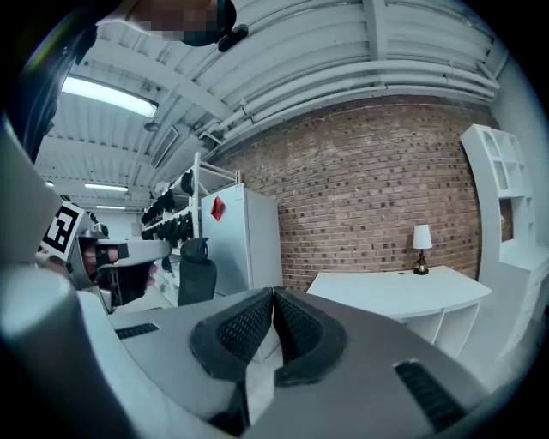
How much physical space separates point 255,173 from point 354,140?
3.856ft

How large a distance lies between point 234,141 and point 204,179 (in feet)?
2.625

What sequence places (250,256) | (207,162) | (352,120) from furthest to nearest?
(207,162), (352,120), (250,256)

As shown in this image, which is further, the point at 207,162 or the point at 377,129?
the point at 207,162

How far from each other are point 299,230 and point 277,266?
418mm

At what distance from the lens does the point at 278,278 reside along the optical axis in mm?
1196

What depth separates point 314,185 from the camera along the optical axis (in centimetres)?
122.0

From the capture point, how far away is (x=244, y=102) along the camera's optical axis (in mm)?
1099

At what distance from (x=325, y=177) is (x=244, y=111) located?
44.95 inches

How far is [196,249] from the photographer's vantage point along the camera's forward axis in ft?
2.411

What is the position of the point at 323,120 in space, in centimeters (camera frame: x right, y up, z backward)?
(52.6, 109.8, -116.6)

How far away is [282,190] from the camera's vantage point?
1.376 meters

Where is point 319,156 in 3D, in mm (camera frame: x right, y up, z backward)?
(441, 645, -1195)

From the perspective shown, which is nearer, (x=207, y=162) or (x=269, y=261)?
(x=269, y=261)

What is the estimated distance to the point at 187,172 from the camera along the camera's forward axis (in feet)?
3.419

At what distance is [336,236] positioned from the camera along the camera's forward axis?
1113 millimetres

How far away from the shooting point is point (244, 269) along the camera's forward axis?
82.0 centimetres
